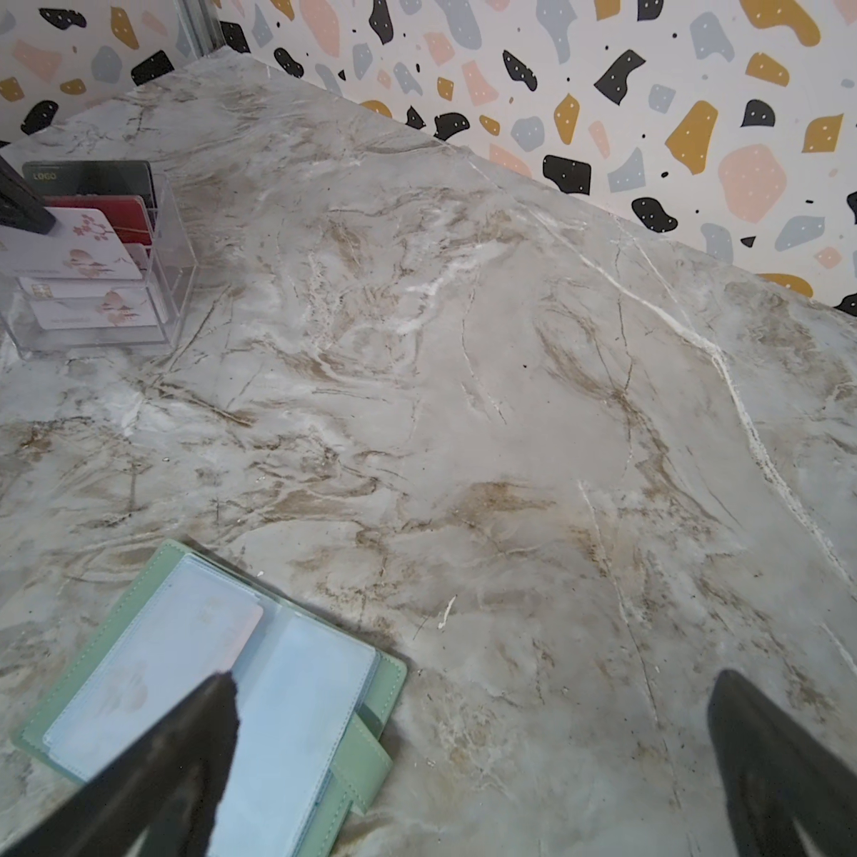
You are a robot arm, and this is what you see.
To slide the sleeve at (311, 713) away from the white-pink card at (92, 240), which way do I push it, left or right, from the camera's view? right
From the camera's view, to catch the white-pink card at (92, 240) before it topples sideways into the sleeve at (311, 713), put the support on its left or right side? right
